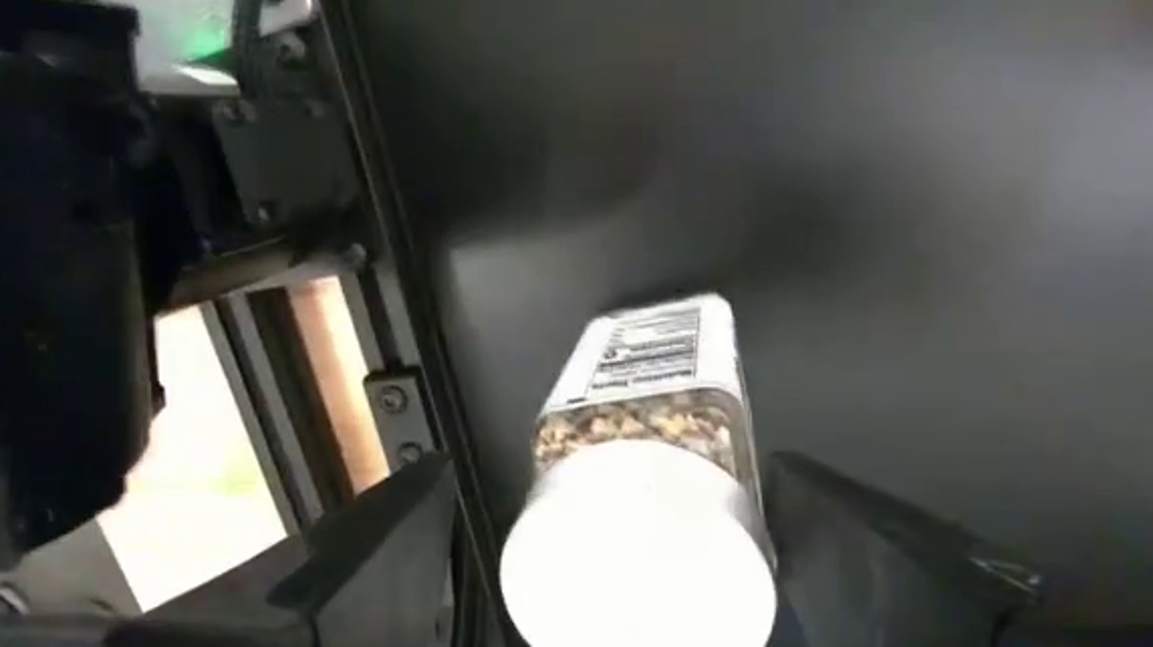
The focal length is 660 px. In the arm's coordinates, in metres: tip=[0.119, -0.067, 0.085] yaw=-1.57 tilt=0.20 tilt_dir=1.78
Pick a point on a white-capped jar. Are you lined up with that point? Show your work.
White-capped jar: at (637, 557)
Spot straight below the gripper: (612, 476)
Error right in the image ≈ 0.006 m
Error up in the image ≈ -0.009 m
Image right, in the arm's axes = (cos(yaw), sin(yaw)) = (cos(-1.57), sin(-1.57)) = (0.001, -1.000)
Image up, in the arm's axes = (-sin(yaw), cos(yaw)) = (1.000, 0.001)
Move = error right · image right + error up · image up = 0.006 · (0.001, -1.000) + (-0.009) · (1.000, 0.001) = (-0.009, -0.006) m
Goal = tip + move = (0.119, -0.067) + (-0.009, -0.006) = (0.110, -0.073) m
Distance to move = √((-0.009)² + (-0.006)²) = 0.011 m
Lined up (within 0.02 m)? 0.011 < 0.02, so yes
